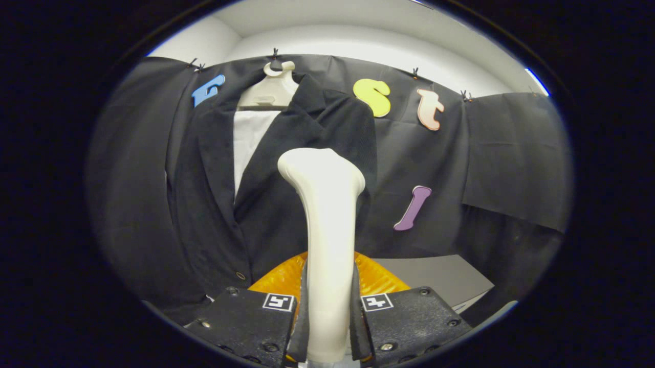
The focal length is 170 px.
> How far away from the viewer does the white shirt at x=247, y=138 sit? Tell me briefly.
Looking through the camera, the white shirt at x=247, y=138 is about 23.1 cm away.
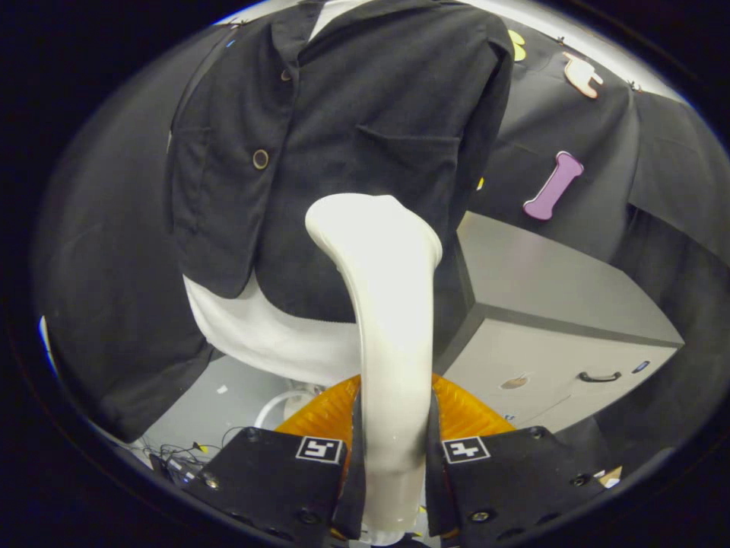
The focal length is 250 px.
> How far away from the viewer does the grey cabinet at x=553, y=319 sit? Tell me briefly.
Looking through the camera, the grey cabinet at x=553, y=319 is about 18.1 cm away.
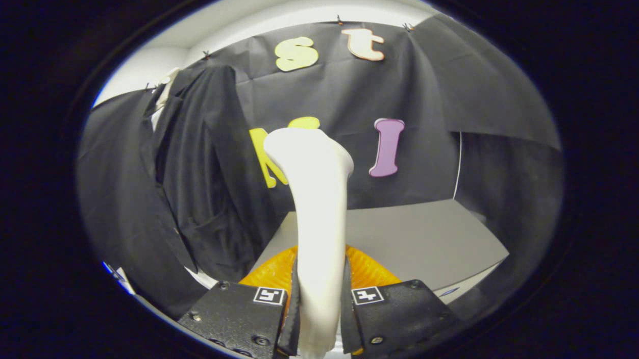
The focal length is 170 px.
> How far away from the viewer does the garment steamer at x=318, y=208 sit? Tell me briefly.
Looking through the camera, the garment steamer at x=318, y=208 is about 11.5 cm away.
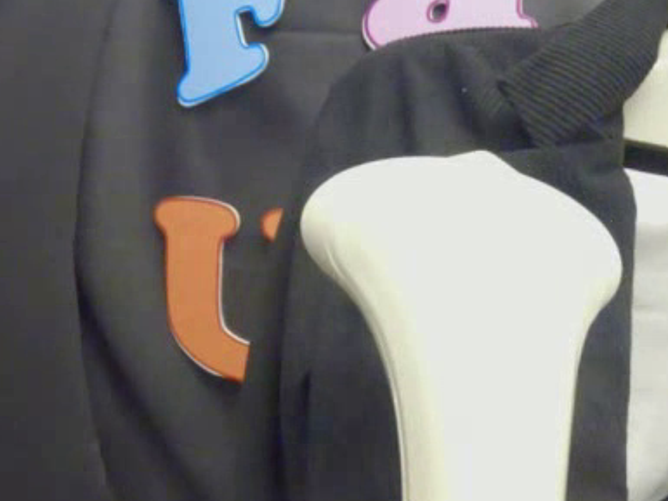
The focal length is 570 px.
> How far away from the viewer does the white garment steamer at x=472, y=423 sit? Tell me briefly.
Looking through the camera, the white garment steamer at x=472, y=423 is about 10.8 cm away.
